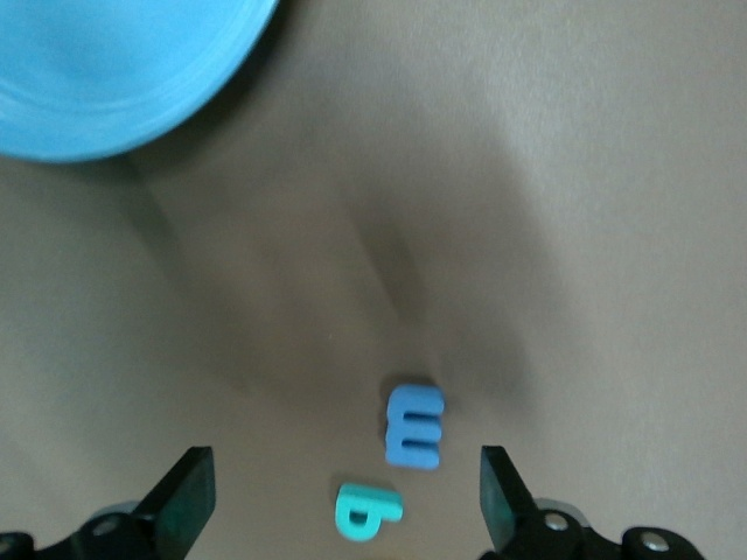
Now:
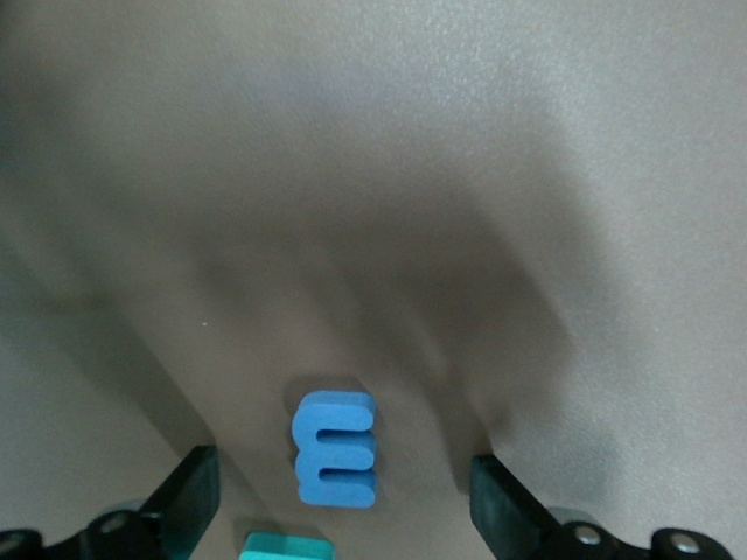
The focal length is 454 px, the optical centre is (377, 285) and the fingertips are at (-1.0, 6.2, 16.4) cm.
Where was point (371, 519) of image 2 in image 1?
[432, 479]
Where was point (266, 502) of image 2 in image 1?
[359, 461]
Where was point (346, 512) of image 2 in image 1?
[415, 472]
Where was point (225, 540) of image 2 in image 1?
[323, 489]
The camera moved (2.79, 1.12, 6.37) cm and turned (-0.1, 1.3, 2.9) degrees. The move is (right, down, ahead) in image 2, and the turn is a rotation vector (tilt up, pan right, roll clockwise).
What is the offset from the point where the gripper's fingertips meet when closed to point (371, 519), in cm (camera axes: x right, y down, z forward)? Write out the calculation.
Match in image 1: (432, 479)
Lens distortion: small
Corrected for the turn = (432, 479) rotated by (0.1, -1.3, -2.9) degrees = (431, 475)
Parallax in x = 431 − 371 = 60 px
Pixels from centre = 431 − 377 = 54 px
Depth = (focal length × move right − pixels from centre × move ahead) / parallax = (454 × 2.79 − 54 × 6.37) / 60 = (1266.66 − 343.98) / 60 = 922.68 / 60 = 15.4 cm
Right of the camera = (x − centre x) × depth / focal length = (371 − 377) × 15.4 / 454 = -0.2 cm
Down from the camera = (y − centre y) × depth / focal length = (519 − 285) × 15.4 / 454 = 7.9 cm
Offset = (right, down, depth) − fingertips = (-0.2, 7.9, 15.4) − (-1.0, 6.2, 16.4) = (0.8, 1.7, -1.0) cm
Is that point where the fingertips would close? maybe
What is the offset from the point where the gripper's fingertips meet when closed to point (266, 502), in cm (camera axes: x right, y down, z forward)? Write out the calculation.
Match in image 1: (359, 461)
Lens distortion: small
Corrected for the turn = (359, 461) rotated by (0.1, -1.3, -2.9) degrees = (358, 461)
Parallax in x = 358 − 266 = 92 px
Pixels from centre = 358 − 377 = -19 px
Depth = (focal length × move right − pixels from centre × move ahead) / parallax = (454 × 2.79 − (-19) × 6.37) / 92 = (1266.66 − (-121.03)) / 92 = 1387.69 / 92 = 15.1 cm
Right of the camera = (x − centre x) × depth / focal length = (266 − 377) × 15.1 / 454 = -3.7 cm
Down from the camera = (y − centre y) × depth / focal length = (502 − 285) × 15.1 / 454 = 7.2 cm
Offset = (right, down, depth) − fingertips = (-3.7, 7.2, 15.1) − (-1.0, 6.2, 16.4) = (-2.7, 1.0, -1.3) cm
Is that point where the fingertips would close? maybe
